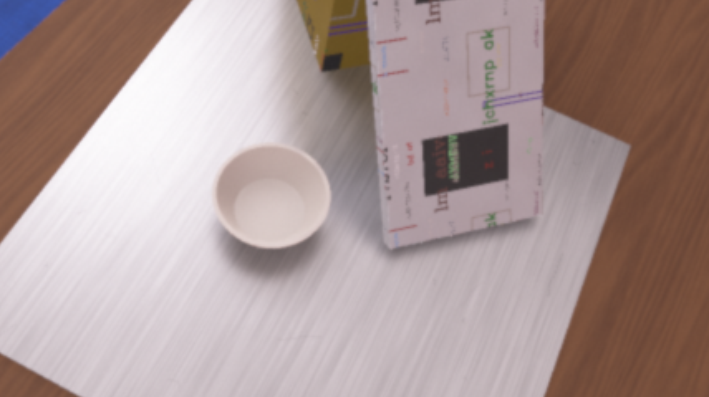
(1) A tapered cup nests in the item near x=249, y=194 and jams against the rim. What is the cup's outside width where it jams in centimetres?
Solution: 6.2 cm
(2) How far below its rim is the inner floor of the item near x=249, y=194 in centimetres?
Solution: 2.0 cm
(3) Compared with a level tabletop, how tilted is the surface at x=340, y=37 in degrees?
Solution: 90 deg
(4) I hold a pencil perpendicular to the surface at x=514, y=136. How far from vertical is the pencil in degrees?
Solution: 50 deg
